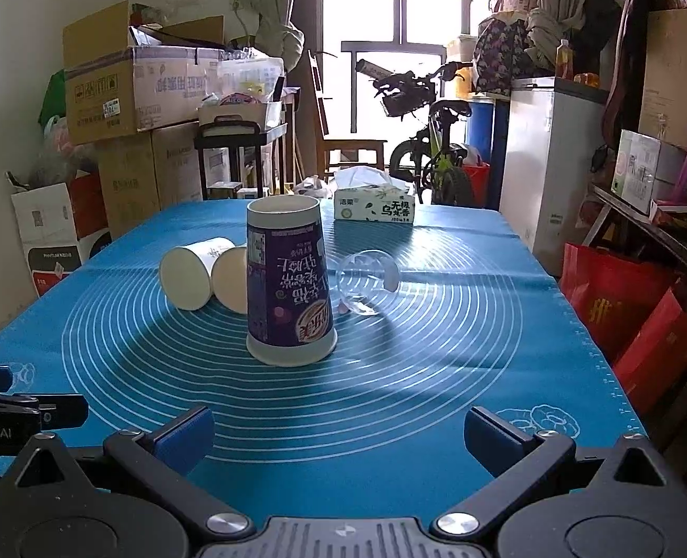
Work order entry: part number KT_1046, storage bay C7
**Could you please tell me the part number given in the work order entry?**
KT_1046

**What's the distance to the tall cup at (290, 288) from the camera position? In meters, please. Round it.**
0.29 meters, roughly.

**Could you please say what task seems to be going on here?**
The gripper seems to be getting ready to pick up or arrange the cups on the table.

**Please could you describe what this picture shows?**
A robot gripper faces a blue-covered table holding several cups and a tissue box, with cardboard boxes, a bicycle and a bright window in the cluttered room behind.

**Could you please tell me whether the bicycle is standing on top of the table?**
No, it isn't.

